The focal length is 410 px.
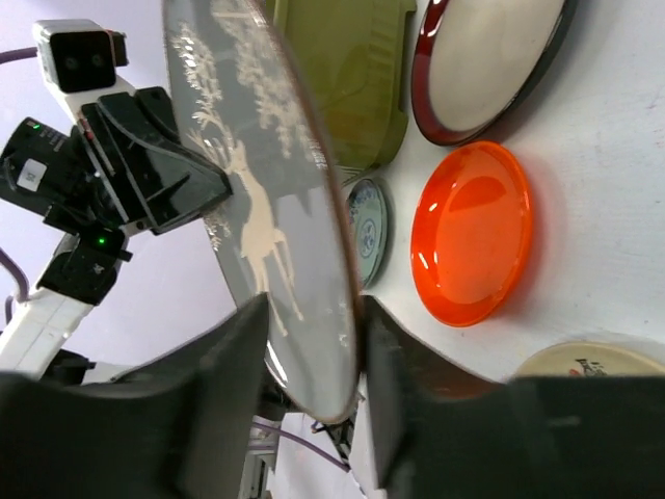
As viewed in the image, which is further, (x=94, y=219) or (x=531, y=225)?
(x=94, y=219)

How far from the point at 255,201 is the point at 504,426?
19.5 centimetres

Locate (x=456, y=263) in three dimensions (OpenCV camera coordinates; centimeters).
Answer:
(10.7, 0.7, 35.1)

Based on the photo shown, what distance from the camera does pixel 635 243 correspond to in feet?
0.701

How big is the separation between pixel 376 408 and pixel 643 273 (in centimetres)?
19.6

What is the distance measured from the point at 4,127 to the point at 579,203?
2.995 feet

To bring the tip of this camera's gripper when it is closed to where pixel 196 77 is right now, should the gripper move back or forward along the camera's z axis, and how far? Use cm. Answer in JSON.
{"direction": "forward", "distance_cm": 6.4}

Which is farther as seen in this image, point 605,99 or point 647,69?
point 605,99

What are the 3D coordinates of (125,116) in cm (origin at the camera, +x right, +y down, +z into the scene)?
(-14.4, -9.6, 28.0)

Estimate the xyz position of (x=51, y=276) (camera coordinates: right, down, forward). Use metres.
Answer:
(-0.268, 0.019, 0.383)

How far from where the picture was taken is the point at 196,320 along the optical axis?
34.71 inches

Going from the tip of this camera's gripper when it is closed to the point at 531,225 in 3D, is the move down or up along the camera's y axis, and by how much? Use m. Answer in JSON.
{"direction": "up", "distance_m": 0.037}

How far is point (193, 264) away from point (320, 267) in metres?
0.771

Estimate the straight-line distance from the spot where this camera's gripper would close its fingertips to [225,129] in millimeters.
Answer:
120

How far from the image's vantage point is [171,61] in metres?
0.229

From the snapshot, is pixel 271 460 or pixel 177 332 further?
pixel 271 460

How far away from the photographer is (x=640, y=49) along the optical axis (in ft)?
0.729

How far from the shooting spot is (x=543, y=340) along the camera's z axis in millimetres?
262

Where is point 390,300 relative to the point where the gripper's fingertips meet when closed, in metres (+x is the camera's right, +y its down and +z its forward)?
(0.073, 0.036, 0.326)

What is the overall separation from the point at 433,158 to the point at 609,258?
22.1 cm

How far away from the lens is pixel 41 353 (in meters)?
0.450

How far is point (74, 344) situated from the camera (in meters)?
0.809

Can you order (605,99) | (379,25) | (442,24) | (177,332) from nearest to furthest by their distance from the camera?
(605,99)
(442,24)
(379,25)
(177,332)

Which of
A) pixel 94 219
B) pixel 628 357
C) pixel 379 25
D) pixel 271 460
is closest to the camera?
pixel 628 357

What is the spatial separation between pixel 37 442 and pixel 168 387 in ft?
0.091

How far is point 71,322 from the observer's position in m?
0.429

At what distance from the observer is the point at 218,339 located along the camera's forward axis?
9.7 cm
